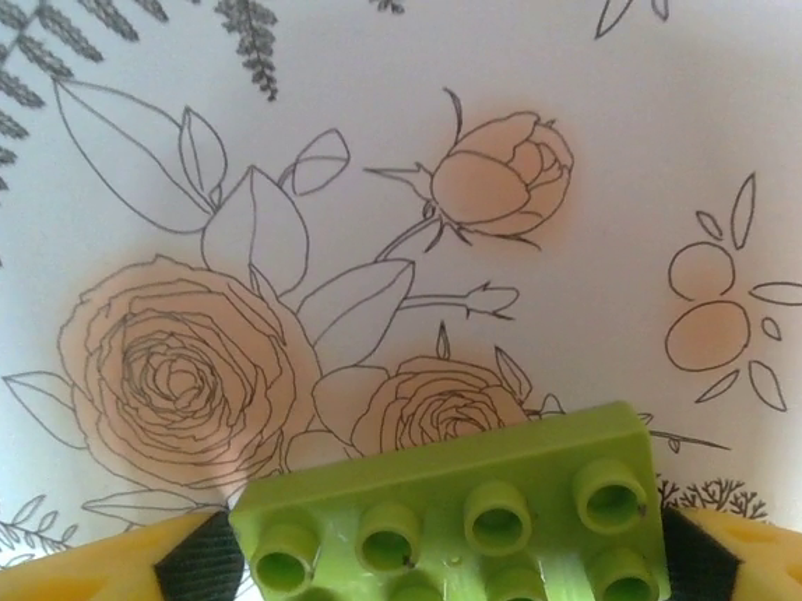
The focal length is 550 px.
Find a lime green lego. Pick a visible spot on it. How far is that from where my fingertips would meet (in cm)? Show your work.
Where the fingertips would meet: at (444, 535), depth ≈ 9.4 cm
Lime green lego: at (510, 530), depth ≈ 7.9 cm
Forward = object depth − fingertip depth = 7.9 − 9.4 = -1.5 cm
Right of the fingertips ≈ 0.9 cm
Down from the fingertips ≈ -0.6 cm
Total distance = √(forward² + right² + down²) = √((-1.5)² + 0.9² + (-0.6)²) = 1.8 cm
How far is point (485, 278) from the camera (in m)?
0.08
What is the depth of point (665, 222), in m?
0.08
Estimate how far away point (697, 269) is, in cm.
7.8
